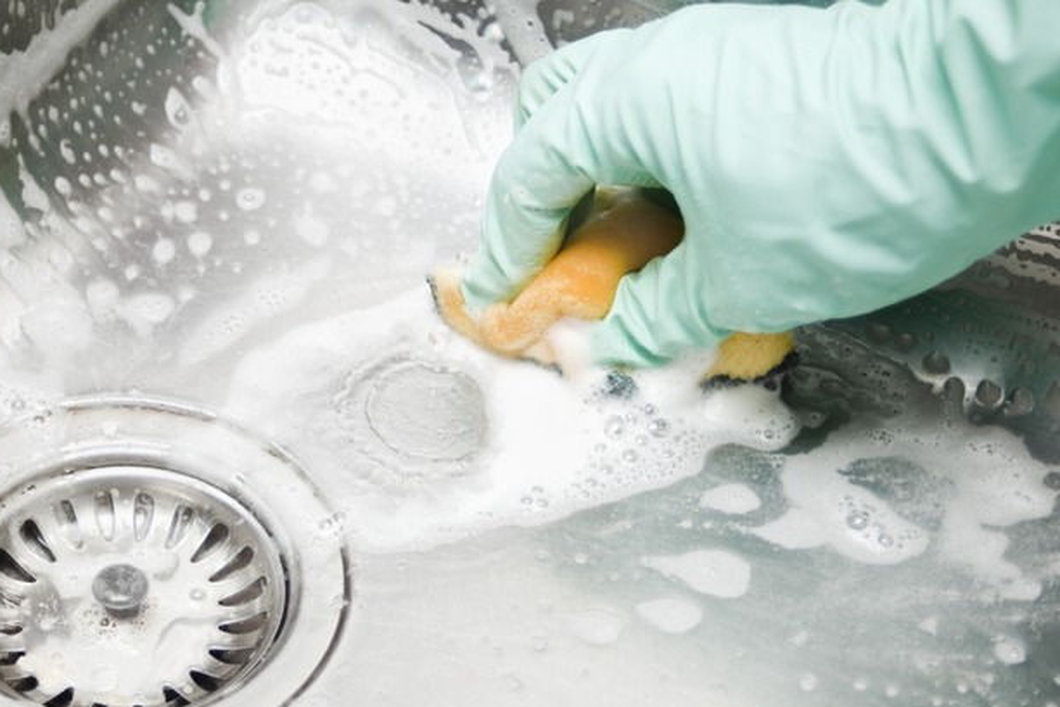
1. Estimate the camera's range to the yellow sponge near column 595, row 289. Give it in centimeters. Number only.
55.8
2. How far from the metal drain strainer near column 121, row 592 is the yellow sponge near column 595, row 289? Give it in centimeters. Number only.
14.3
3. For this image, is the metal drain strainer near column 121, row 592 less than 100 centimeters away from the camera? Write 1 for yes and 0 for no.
1
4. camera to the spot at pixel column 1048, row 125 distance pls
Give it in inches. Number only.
18.6
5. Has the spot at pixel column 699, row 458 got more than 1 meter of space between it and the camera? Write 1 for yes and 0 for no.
0
